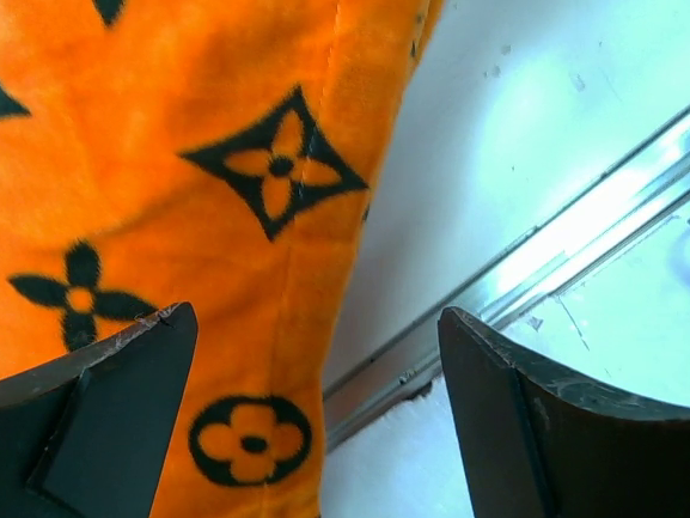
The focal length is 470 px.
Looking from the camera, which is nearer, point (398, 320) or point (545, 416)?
point (545, 416)

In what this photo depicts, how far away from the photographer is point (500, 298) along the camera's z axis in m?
0.34

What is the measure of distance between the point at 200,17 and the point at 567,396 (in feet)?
0.62

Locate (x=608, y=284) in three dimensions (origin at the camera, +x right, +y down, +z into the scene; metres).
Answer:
(0.178, 0.017, 0.320)

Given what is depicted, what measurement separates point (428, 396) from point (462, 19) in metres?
0.28

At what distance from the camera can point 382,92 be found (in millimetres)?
196

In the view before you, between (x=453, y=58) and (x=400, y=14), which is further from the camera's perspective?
(x=453, y=58)

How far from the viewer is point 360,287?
0.37 meters

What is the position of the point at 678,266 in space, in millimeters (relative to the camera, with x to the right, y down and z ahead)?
(216, 5, 307)

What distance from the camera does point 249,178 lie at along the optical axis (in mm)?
210

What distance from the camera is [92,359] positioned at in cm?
9.6

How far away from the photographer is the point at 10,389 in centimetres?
8.0

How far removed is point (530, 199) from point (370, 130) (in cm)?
17.4

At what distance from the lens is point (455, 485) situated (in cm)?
36.5

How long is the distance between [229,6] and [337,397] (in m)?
0.30

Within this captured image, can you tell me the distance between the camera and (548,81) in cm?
32.0

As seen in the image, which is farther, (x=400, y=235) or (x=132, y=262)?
(x=400, y=235)
